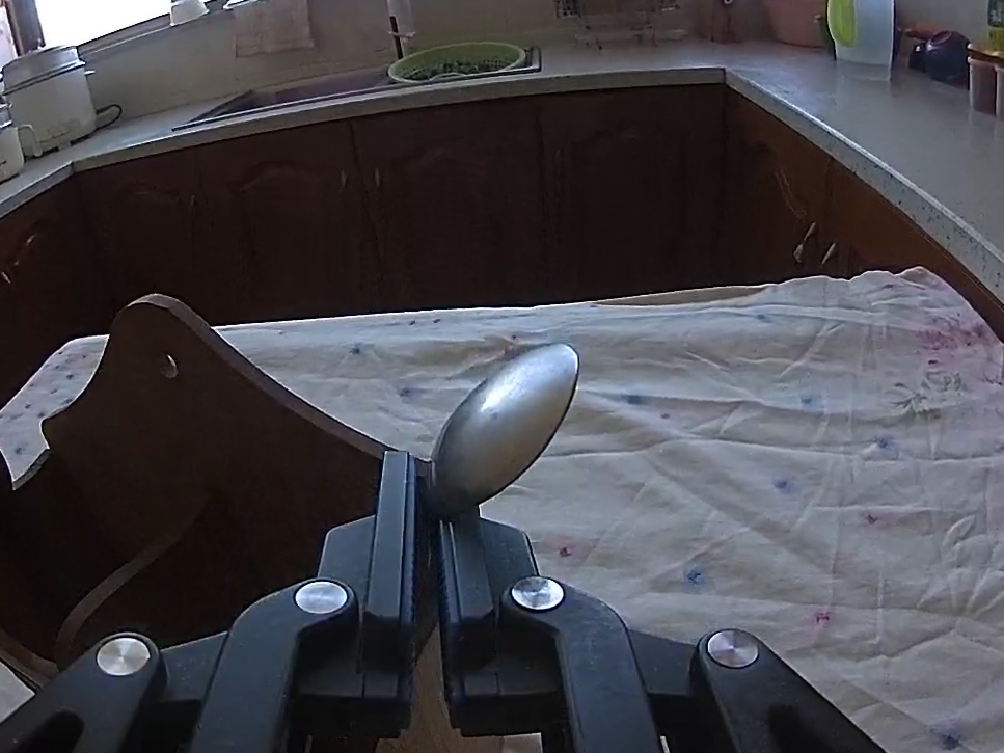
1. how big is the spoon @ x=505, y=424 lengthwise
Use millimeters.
Best guess, 36 mm.
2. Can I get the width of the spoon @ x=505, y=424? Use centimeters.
It measures about 1.6 cm.
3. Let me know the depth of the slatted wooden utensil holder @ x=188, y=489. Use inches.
6.0 in, roughly.
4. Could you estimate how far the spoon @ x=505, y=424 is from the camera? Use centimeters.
Looks like 10.2 cm.
